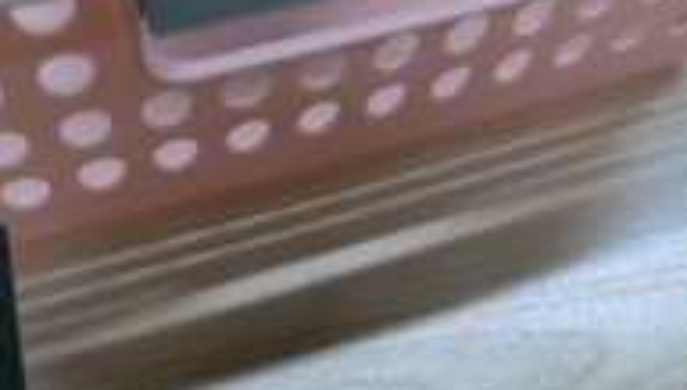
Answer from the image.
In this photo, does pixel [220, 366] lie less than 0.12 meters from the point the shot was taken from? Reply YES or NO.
NO

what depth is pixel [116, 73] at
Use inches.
5.3 inches

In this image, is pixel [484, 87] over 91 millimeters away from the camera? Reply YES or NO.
YES

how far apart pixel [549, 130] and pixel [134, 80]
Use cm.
11.3 centimeters

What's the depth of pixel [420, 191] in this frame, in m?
0.193 meters

